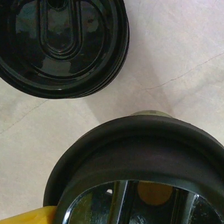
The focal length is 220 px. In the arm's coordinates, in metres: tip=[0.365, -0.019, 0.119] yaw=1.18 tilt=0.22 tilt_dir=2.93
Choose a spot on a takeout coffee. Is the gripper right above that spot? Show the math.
Takeout coffee: at (145, 184)
Where the gripper would land: (146, 217)
Gap right in the picture ≈ 0.000 m
Gap up in the picture ≈ 0.021 m
Picture right, in the arm's axes = (cos(yaw), sin(yaw)) = (cos(1.18), sin(1.18)) = (0.381, 0.925)
Picture up, in the arm's axes = (-sin(yaw), cos(yaw)) = (-0.925, 0.381)
Move = gap right · picture right + gap up · picture up = 0.000 · (0.381, 0.925) + 0.021 · (-0.925, 0.381) = (-0.019, 0.008) m
New position = tip + move = (0.365, -0.019) + (-0.019, 0.008) = (0.346, -0.011) m
Distance to move = √((-0.019)² + 0.008²) = 0.021 m
Lined up (within 0.02 m)? 0.021 ≥ 0.02, so no
